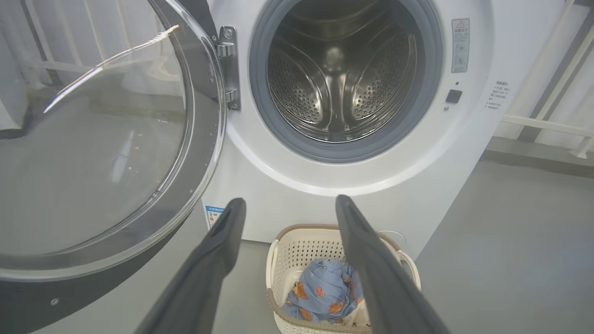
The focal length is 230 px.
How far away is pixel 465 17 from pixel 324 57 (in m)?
0.38

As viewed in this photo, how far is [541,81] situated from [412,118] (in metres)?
1.24

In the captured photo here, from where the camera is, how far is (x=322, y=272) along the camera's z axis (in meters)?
0.48

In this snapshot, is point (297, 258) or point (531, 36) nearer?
point (531, 36)

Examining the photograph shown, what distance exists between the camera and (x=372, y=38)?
592 millimetres

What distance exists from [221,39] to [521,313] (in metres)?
0.87

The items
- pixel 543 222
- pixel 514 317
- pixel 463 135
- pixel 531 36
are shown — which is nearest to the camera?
pixel 531 36

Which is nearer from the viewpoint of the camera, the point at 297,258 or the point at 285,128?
the point at 285,128

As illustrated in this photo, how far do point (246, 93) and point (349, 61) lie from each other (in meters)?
0.38

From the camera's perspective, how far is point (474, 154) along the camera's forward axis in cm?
42.1

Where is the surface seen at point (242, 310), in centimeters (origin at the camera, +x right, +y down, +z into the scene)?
(-11.4, 31.9, 48.5)

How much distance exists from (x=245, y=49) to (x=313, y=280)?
462 millimetres

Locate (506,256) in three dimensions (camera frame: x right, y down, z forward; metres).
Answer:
(0.624, 0.283, 0.655)

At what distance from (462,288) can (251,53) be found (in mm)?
726

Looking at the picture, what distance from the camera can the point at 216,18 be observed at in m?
0.35

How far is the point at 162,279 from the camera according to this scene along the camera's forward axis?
0.53 meters

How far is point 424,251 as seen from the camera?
0.65 metres

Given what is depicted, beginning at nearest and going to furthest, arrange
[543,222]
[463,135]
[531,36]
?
[531,36]
[463,135]
[543,222]

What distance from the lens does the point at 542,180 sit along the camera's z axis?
1050 mm

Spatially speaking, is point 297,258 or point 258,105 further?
point 297,258

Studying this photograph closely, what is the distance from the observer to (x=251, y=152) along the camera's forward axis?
0.48 m

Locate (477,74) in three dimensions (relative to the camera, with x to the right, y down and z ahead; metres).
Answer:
(0.291, -0.140, 0.358)

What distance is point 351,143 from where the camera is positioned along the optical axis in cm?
47.4
